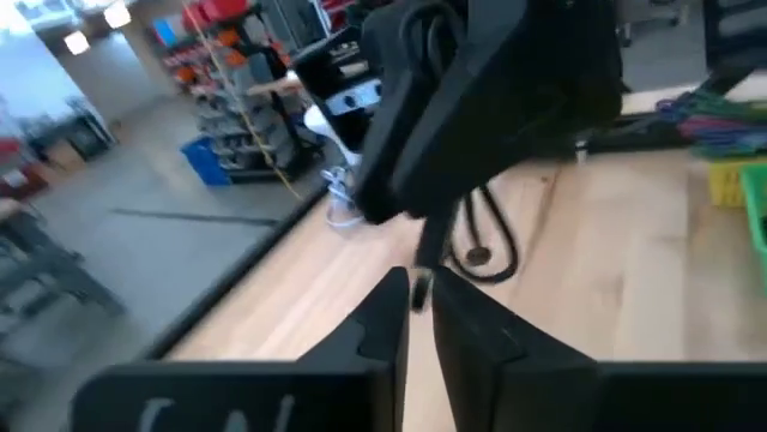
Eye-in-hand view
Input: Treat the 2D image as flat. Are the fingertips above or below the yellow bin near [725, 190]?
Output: The fingertips appear below the yellow bin near [725, 190] in the 2D image.
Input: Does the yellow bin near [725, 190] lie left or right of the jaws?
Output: Right.
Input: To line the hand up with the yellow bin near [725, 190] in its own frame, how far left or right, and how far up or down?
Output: Shift 30.2 cm right and 4.0 cm down.
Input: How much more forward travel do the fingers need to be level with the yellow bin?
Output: Around 24.7 cm forward.
